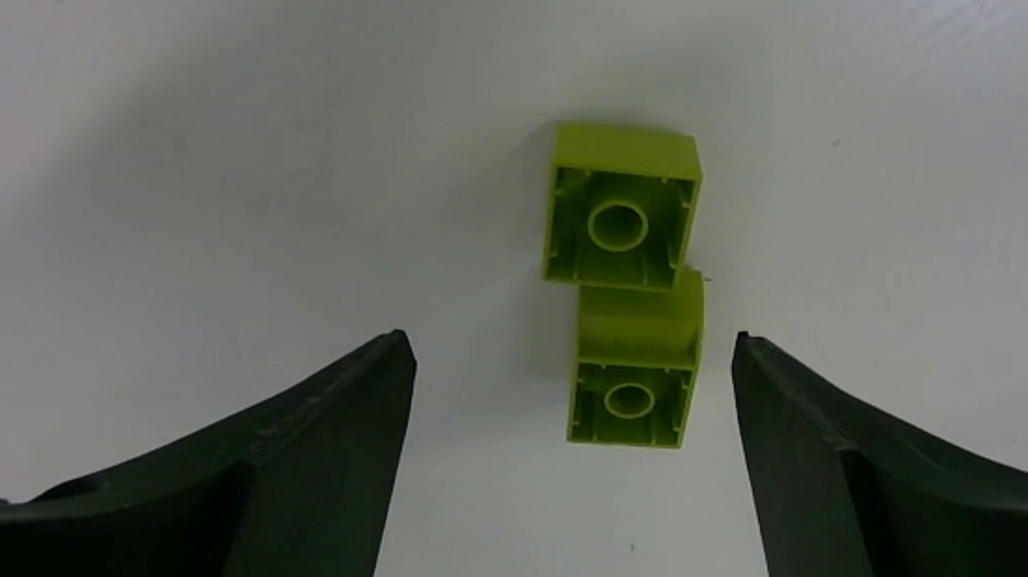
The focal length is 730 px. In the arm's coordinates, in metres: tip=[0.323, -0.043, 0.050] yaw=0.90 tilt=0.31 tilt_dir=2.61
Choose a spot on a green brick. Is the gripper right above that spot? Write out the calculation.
Green brick: pixel (622, 181)
Going straight down, the gripper lands at: (577, 290)
Offset right in the picture: about 0.010 m
Offset up in the picture: about 0.026 m
Picture right, in the arm's axes = (cos(yaw), sin(yaw)) = (cos(0.90), sin(0.90)) = (0.622, 0.783)
Picture up, in the arm's axes = (-sin(yaw), cos(yaw)) = (-0.783, 0.622)
Move = offset right * picture right + offset up * picture up = 0.010 * (0.622, 0.783) + 0.026 * (-0.783, 0.622) = (-0.014, 0.024) m
Target = tip + move = (0.323, -0.043) + (-0.014, 0.024) = (0.309, -0.019) m
Distance to move = sqrt((-0.014)^2 + 0.024^2) = 0.028 m
Lined up (within 0.02 m)? 0.028 >= 0.02, so no
